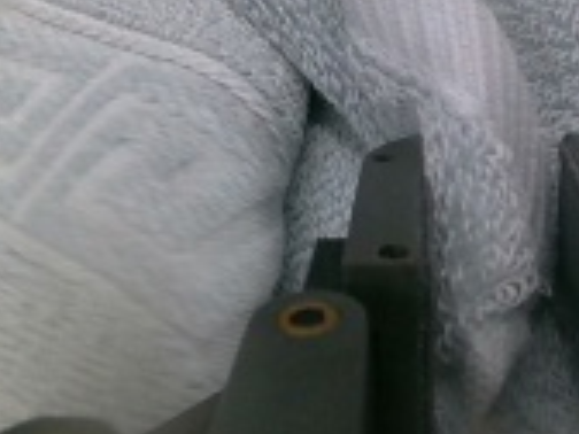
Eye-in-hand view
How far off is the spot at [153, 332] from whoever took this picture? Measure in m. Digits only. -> 0.118
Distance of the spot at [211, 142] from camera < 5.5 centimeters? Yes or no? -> No
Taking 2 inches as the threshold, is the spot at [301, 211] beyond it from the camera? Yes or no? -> Yes
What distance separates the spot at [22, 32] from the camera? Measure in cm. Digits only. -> 17.7
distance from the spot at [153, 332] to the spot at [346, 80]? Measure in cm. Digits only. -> 5.0
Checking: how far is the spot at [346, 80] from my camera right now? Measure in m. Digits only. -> 0.127
